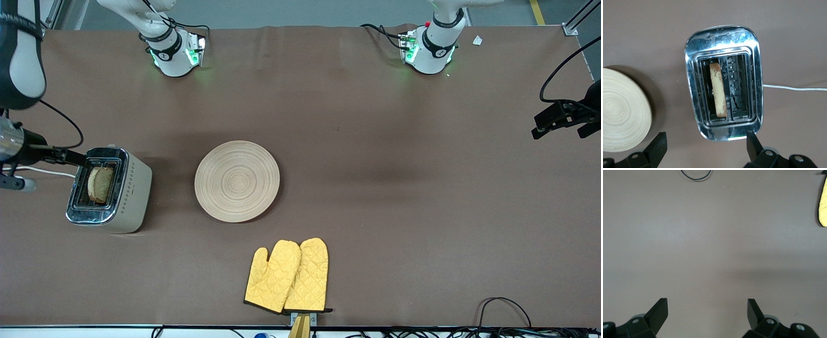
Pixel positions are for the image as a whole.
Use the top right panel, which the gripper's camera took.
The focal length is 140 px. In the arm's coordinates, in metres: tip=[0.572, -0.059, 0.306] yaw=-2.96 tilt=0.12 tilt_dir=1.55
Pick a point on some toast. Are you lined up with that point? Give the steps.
Toast: at (718, 90)
Where the gripper would land: (711, 97)
Offset right in the image ≈ 0.014 m
Offset up in the image ≈ 0.028 m
Image right, in the arm's axes = (cos(yaw), sin(yaw)) = (cos(-2.96), sin(-2.96)) = (-0.984, -0.181)
Image up, in the arm's axes = (-sin(yaw), cos(yaw)) = (0.181, -0.984)
Move = offset right * image right + offset up * image up = 0.014 * (-0.984, -0.181) + 0.028 * (0.181, -0.984) = (-0.009, -0.030) m
Goal = tip + move = (0.572, -0.059) + (-0.009, -0.030) = (0.563, -0.089) m
Distance to move = sqrt((-0.009)^2 + (-0.030)^2) = 0.031 m
Lined up (within 0.02 m)? 0.031 >= 0.02, so no
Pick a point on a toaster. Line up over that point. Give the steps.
Toaster: at (723, 34)
Where the gripper would land: (711, 97)
Offset right in the image ≈ 0.026 m
Offset up in the image ≈ 0.128 m
Image right, in the arm's axes = (cos(yaw), sin(yaw)) = (cos(-2.96), sin(-2.96)) = (-0.984, -0.181)
Image up, in the arm's axes = (-sin(yaw), cos(yaw)) = (0.181, -0.984)
Move = offset right * image right + offset up * image up = 0.026 * (-0.984, -0.181) + 0.128 * (0.181, -0.984) = (-0.002, -0.131) m
Goal = tip + move = (0.572, -0.059) + (-0.002, -0.131) = (0.570, -0.190) m
Distance to move = sqrt((-0.002)^2 + (-0.131)^2) = 0.131 m
Lined up already (within 0.02 m)? 0.131 >= 0.02, so no
